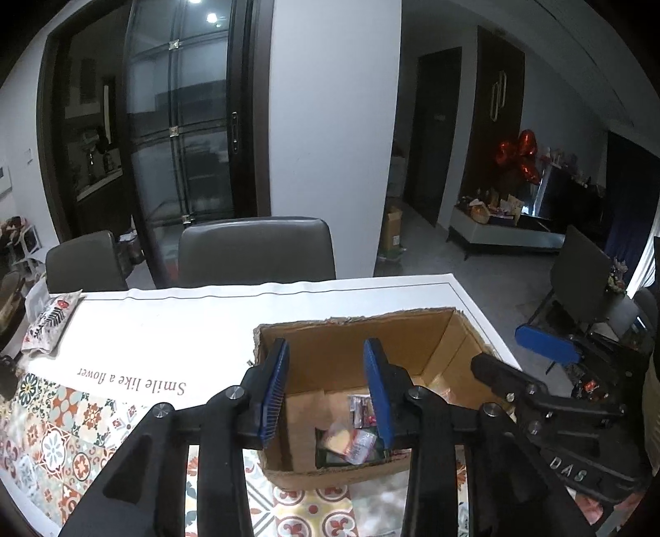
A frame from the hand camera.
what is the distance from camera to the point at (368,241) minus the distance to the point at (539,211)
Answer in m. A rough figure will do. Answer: -0.9 m
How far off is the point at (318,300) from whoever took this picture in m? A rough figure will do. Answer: 0.5 m
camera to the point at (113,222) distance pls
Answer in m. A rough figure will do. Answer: 1.6 m
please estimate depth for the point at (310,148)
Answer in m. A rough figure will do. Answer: 1.1 m
